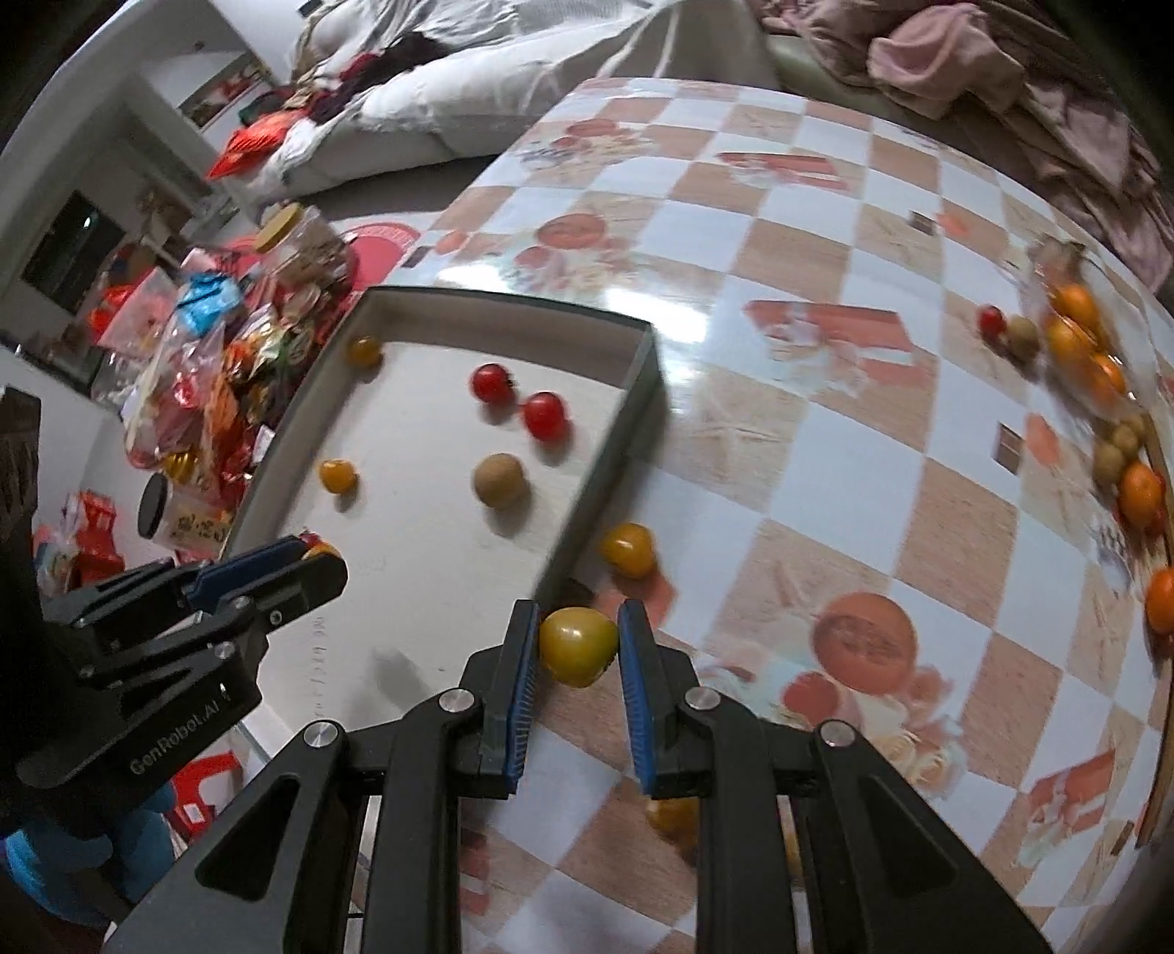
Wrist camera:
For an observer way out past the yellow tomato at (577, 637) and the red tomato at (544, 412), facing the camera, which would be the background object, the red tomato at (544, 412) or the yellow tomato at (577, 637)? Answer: the yellow tomato
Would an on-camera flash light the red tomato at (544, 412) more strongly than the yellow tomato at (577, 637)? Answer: no
